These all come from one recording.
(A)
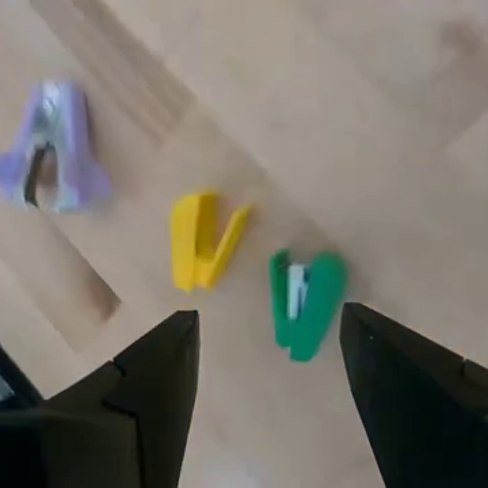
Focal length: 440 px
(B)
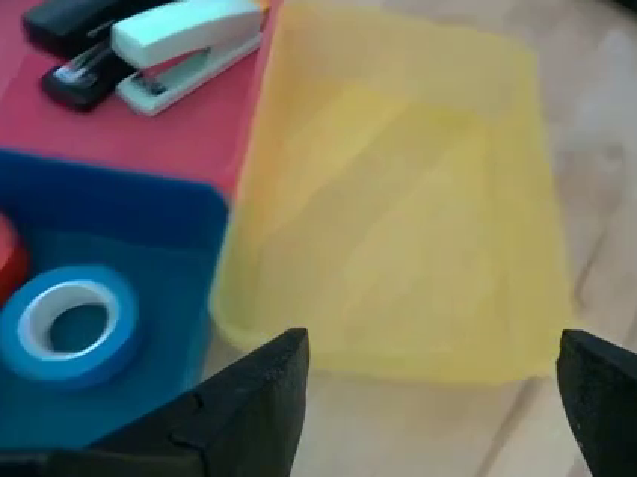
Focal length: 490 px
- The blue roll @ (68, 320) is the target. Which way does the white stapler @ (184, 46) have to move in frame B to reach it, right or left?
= left
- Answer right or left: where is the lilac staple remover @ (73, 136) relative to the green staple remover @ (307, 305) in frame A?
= left
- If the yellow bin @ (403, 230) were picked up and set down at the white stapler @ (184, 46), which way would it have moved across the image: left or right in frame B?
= left
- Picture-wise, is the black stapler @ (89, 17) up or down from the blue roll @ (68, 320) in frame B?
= up
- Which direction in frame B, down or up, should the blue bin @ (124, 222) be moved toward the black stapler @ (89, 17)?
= up
